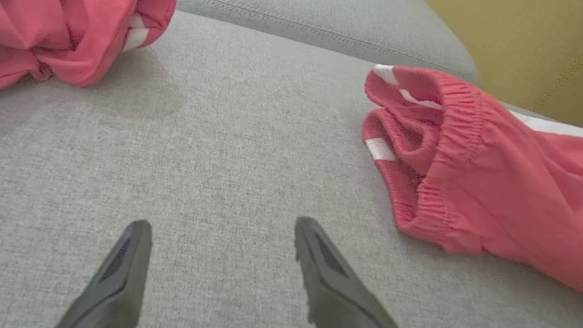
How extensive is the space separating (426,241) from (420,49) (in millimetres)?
484

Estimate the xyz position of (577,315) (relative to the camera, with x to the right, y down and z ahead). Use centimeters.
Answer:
(15.3, 8.2, 21.3)

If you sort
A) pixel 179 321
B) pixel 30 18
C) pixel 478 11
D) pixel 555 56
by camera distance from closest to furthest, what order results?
pixel 179 321 < pixel 30 18 < pixel 555 56 < pixel 478 11

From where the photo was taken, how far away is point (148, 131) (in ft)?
0.620

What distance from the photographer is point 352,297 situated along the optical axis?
0.253 ft

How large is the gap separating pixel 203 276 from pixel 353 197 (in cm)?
10.2

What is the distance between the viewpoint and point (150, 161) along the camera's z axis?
6.87 inches

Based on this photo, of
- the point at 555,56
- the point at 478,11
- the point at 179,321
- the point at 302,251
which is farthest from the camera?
the point at 478,11

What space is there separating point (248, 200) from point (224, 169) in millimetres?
23

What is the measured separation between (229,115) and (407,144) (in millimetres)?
102

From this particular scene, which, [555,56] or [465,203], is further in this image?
[555,56]

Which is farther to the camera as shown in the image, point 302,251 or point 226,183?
point 226,183

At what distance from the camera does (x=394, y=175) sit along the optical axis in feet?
0.746

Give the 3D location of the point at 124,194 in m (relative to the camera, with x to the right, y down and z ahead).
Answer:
(-0.075, 0.013, 0.154)

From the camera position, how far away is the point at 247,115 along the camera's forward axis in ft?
0.759

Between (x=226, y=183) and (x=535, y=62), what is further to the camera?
(x=535, y=62)

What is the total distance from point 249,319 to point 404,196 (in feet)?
0.383

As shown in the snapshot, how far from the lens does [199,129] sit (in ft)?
0.672

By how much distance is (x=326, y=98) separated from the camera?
0.288m

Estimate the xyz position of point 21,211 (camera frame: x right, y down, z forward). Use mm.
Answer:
(-109, 19, 130)

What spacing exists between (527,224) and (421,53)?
48.2cm

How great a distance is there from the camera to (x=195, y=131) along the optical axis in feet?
0.665

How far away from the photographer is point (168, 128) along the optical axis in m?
0.197
